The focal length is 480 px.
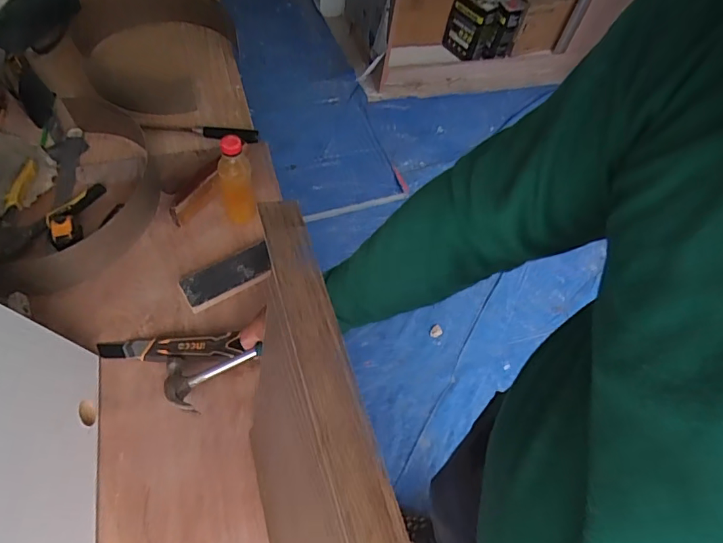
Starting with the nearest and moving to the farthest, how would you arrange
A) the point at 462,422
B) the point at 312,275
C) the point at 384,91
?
the point at 312,275
the point at 462,422
the point at 384,91

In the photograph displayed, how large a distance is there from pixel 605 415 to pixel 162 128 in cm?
96.4

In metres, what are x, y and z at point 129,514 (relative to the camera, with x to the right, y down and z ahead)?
(-0.281, 0.293, 0.583)

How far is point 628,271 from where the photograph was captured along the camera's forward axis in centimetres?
22.0

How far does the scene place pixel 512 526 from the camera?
0.298m

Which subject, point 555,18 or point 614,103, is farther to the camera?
point 555,18

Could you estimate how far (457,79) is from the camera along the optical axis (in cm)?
198.3

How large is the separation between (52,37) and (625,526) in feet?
4.125

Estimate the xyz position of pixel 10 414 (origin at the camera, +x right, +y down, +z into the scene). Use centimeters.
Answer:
(-38.1, 15.6, 52.1)

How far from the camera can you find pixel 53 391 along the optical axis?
1.906ft

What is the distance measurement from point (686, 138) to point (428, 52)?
1959 mm

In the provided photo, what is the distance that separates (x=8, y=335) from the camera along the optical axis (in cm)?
53.5

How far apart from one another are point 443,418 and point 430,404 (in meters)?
0.049

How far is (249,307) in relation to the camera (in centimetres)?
76.6

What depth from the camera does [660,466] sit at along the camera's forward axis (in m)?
0.199

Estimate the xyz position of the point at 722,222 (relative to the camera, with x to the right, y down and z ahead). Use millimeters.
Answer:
(132, -18, 179)

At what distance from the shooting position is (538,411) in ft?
1.018

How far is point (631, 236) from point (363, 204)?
57.43 inches

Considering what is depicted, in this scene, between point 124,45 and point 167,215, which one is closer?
point 167,215

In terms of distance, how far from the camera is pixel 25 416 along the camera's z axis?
0.540 metres

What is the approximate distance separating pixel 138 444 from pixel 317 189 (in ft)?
3.854

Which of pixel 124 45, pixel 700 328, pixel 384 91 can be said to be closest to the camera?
pixel 700 328

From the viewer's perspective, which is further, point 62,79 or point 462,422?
point 462,422
